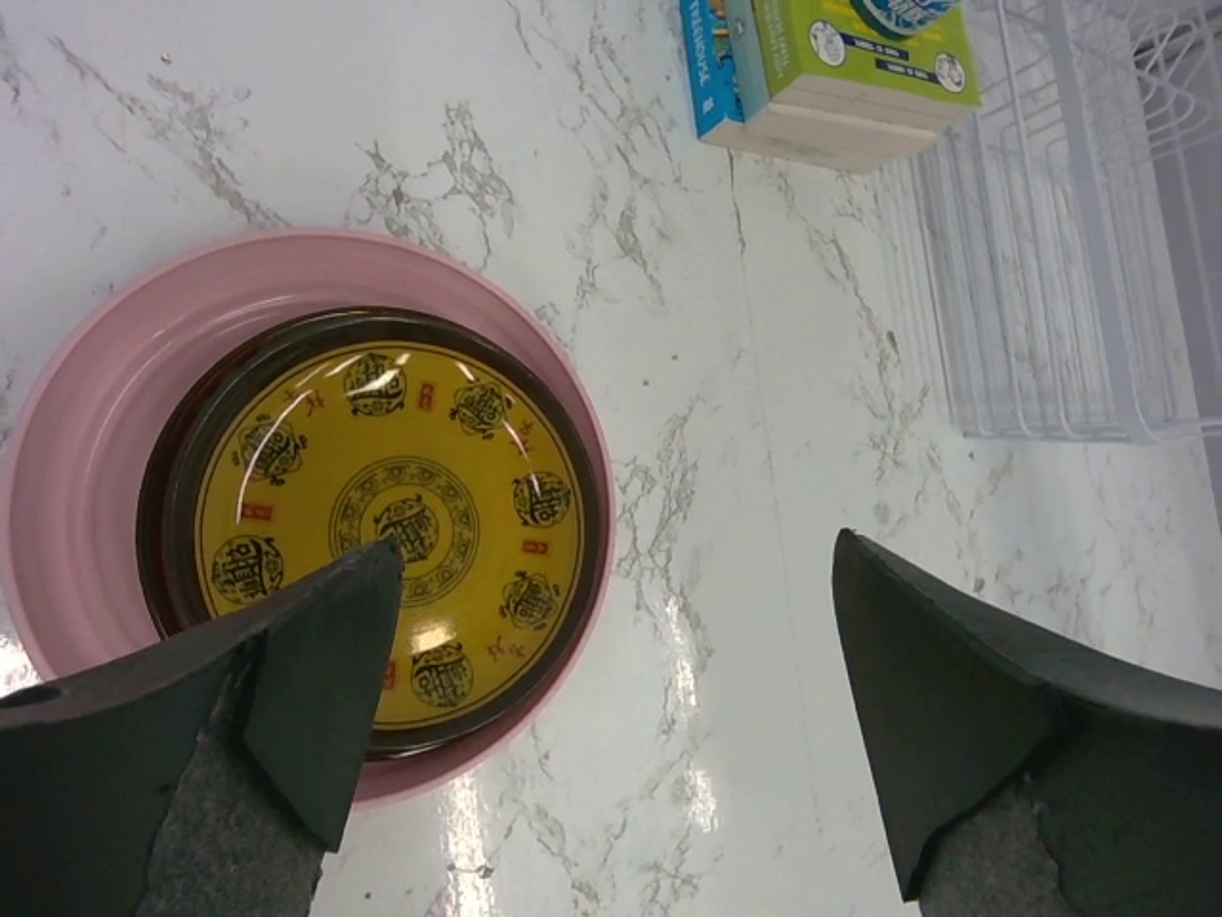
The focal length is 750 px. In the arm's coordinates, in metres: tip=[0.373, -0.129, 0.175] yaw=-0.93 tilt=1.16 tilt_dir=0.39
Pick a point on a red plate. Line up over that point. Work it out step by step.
Red plate: pixel (178, 449)
Where the gripper would land: (419, 585)
Gap right in the picture ~ -0.082 m
Gap up in the picture ~ 0.040 m
Picture right, in the arm's axes = (cos(yaw), sin(yaw)) = (cos(-0.93), sin(-0.93)) = (0.598, -0.802)
Picture up, in the arm's axes = (-sin(yaw), cos(yaw)) = (0.802, 0.598)
Move = gap right * picture right + gap up * picture up = -0.082 * (0.598, -0.802) + 0.040 * (0.802, 0.598) = (-0.017, 0.090) m
Target = tip + move = (0.373, -0.129) + (-0.017, 0.090) = (0.356, -0.039) m
Length of the move = sqrt((-0.017)**2 + 0.090**2) = 0.092 m
Lined up already (within 0.02 m)? 0.092 >= 0.02, so no
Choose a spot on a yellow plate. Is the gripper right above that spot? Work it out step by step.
Yellow plate: pixel (392, 526)
Where the gripper would land: (419, 585)
Gap right in the picture ~ -0.012 m
Gap up in the picture ~ 0.021 m
Picture right, in the arm's axes = (cos(yaw), sin(yaw)) = (cos(-0.93), sin(-0.93)) = (0.598, -0.802)
Picture up, in the arm's axes = (-sin(yaw), cos(yaw)) = (0.802, 0.598)
Move = gap right * picture right + gap up * picture up = -0.012 * (0.598, -0.802) + 0.021 * (0.802, 0.598) = (0.010, 0.022) m
Target = tip + move = (0.373, -0.129) + (0.010, 0.022) = (0.383, -0.107) m
Length of the move = sqrt(0.010**2 + 0.022**2) = 0.024 m
Lined up (within 0.02 m)? 0.024 >= 0.02, so no
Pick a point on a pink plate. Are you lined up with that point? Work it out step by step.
Pink plate: pixel (75, 459)
Where the gripper would land: (419, 585)
Gap right in the picture ~ -0.108 m
Gap up in the picture ~ 0.034 m
Picture right, in the arm's axes = (cos(yaw), sin(yaw)) = (cos(-0.93), sin(-0.93)) = (0.598, -0.802)
Picture up, in the arm's axes = (-sin(yaw), cos(yaw)) = (0.802, 0.598)
Move = gap right * picture right + gap up * picture up = -0.108 * (0.598, -0.802) + 0.034 * (0.802, 0.598) = (-0.037, 0.107) m
Target = tip + move = (0.373, -0.129) + (-0.037, 0.107) = (0.336, -0.022) m
Length of the move = sqrt((-0.037)**2 + 0.107**2) = 0.113 m
Lined up (within 0.02 m)? 0.113 >= 0.02, so no
